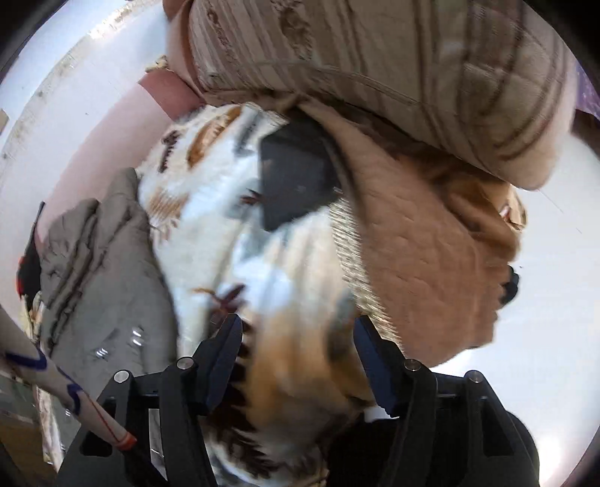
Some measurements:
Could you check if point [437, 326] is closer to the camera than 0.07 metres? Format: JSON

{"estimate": false}

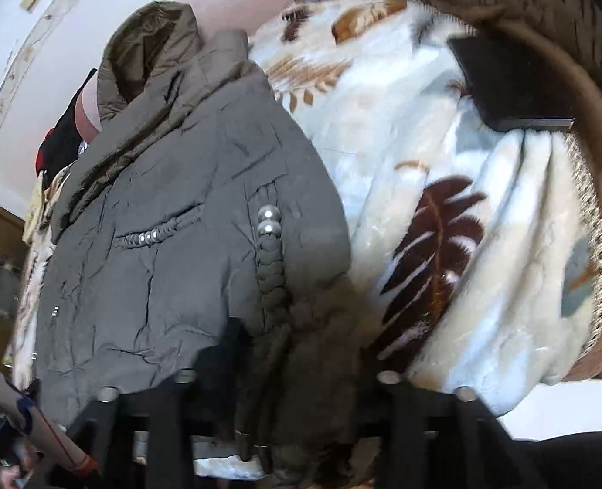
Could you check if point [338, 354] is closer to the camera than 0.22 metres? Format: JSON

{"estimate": true}

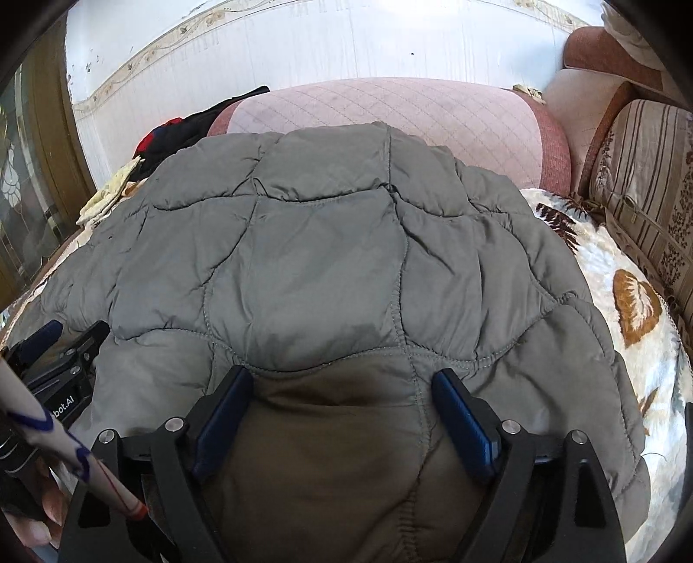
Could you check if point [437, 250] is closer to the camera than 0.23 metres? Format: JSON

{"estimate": true}

